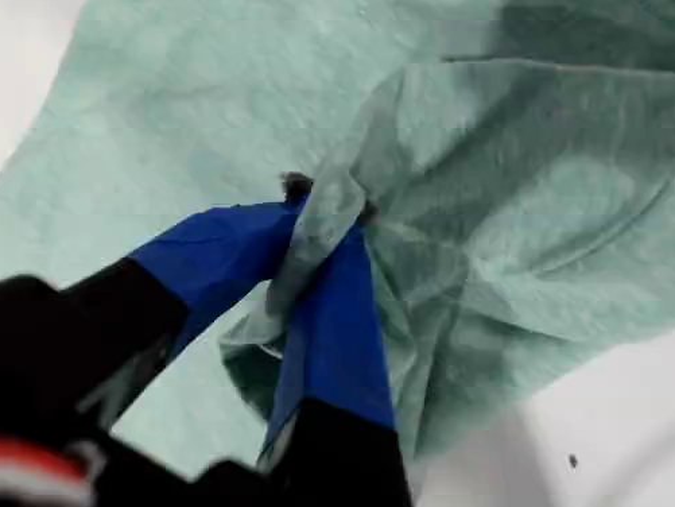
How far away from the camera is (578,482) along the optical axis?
183 mm

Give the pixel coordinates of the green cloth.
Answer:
(224, 96)

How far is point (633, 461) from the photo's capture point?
175 millimetres

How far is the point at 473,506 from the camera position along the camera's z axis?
0.651 feet

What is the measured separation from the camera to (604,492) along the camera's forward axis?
180 mm

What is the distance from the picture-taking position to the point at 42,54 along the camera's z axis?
0.268 m
